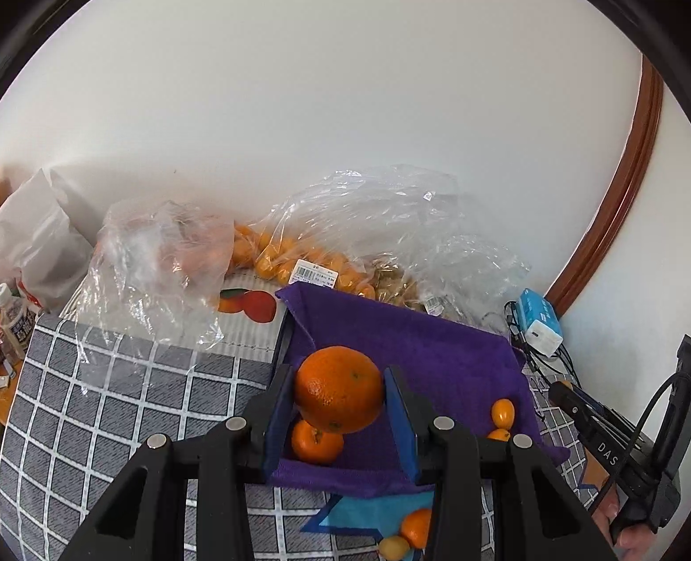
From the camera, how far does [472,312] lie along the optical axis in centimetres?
42.1

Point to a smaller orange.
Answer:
(316, 442)

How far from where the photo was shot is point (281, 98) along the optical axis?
30.2cm

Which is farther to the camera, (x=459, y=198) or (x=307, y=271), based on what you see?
(x=459, y=198)

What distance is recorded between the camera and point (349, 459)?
19.9 cm

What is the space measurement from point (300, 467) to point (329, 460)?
2.7 centimetres

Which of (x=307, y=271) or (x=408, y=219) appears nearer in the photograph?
(x=307, y=271)

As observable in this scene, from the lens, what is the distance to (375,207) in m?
0.373

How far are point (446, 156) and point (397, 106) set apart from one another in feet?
0.359

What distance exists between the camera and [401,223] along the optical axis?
393mm

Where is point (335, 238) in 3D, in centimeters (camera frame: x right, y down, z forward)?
(-1.4, -5.9, 37.6)

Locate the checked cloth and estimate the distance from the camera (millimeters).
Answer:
[122,420], 150 millimeters

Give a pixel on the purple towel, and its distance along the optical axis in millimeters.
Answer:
(440,368), 322 millimeters

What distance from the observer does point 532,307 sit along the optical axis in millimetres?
470

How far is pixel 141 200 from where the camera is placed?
25.8cm

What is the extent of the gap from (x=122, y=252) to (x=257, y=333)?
181 mm

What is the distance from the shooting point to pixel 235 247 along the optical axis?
0.346 meters

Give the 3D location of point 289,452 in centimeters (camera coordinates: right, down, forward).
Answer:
(-4.3, 13.2, 17.6)

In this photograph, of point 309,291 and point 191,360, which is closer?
point 191,360
